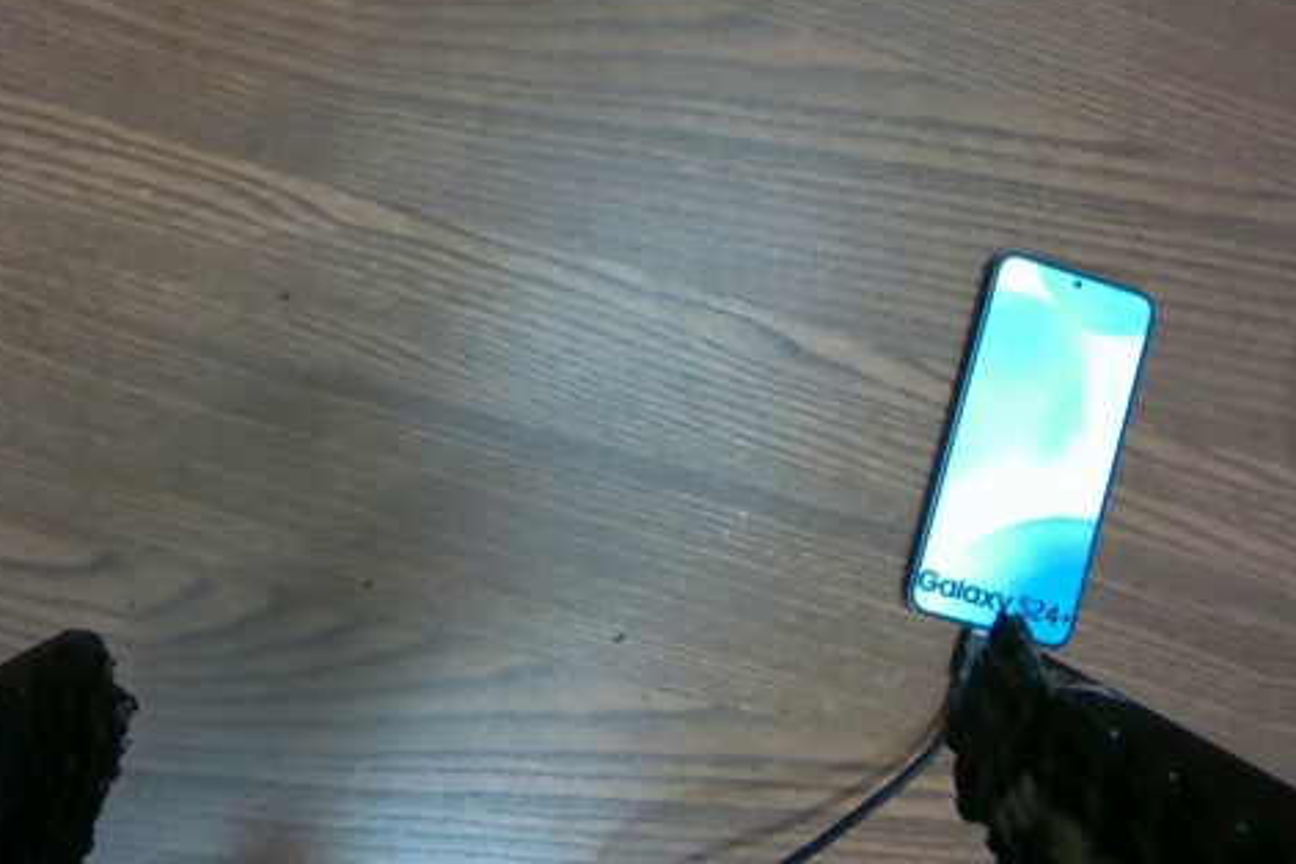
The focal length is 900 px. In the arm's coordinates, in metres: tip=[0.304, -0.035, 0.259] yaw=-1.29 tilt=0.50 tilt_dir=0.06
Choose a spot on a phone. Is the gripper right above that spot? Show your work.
Phone: pixel (1063, 331)
Going straight down, the gripper lands at: (471, 473)
Error right in the picture ≈ 0.251 m
Error up in the picture ≈ 0.063 m
Picture right, in the arm's axes = (cos(yaw), sin(yaw)) = (cos(-1.29), sin(-1.29)) = (0.277, -0.961)
Picture up, in the arm's axes = (-sin(yaw), cos(yaw)) = (0.961, 0.277)
Move = error right × picture right + error up × picture up = 0.251 × (0.277, -0.961) + 0.063 × (0.961, 0.277) = (0.130, -0.224) m
Target = tip + move = (0.304, -0.035) + (0.130, -0.224) = (0.434, -0.259) m
Length of the move = √(0.130² + (-0.224)²) = 0.259 m
Lined up (within 0.02 m)? 0.259 ≥ 0.02, so no
